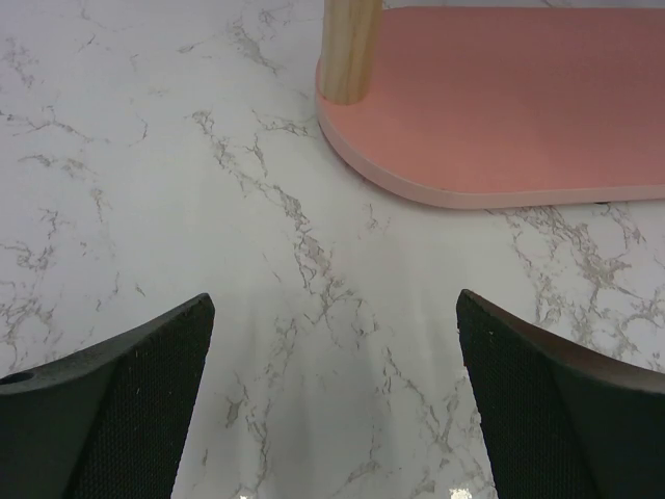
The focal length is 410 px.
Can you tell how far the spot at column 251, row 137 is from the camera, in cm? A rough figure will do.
about 28 cm
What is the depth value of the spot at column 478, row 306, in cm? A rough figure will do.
about 12 cm
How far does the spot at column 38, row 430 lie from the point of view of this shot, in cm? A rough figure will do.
about 7 cm
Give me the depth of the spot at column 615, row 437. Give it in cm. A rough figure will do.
about 6 cm
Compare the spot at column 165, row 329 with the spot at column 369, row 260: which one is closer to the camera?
the spot at column 165, row 329
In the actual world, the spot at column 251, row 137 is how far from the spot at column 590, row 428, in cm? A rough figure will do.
about 26 cm
